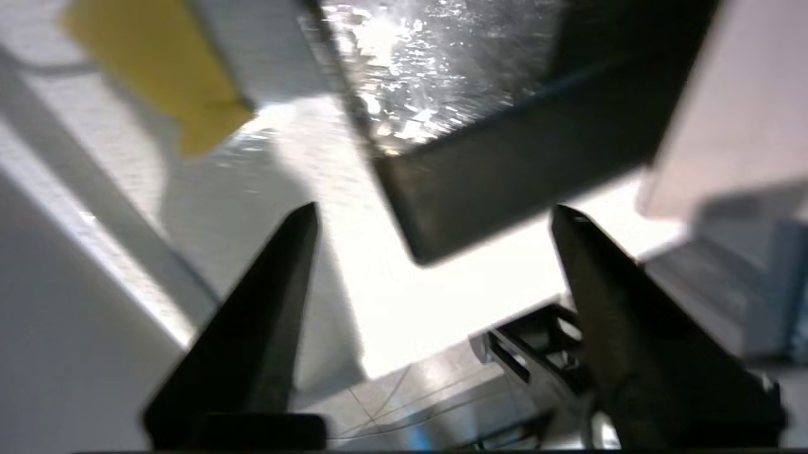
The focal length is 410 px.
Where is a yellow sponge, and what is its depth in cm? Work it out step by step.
Location: (141, 36)
Endpoints: (131, 88), (198, 26)
Size in pixels = √((198 - 131)² + (88 - 26)²) = 91 px
Physical size ≈ 5.1 cm
Distance = focal length × physical size / size in pixels = 410 × 5.1 / 91 = 23.0 cm
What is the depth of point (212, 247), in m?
0.287
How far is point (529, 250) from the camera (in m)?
0.371
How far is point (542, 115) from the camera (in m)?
0.527
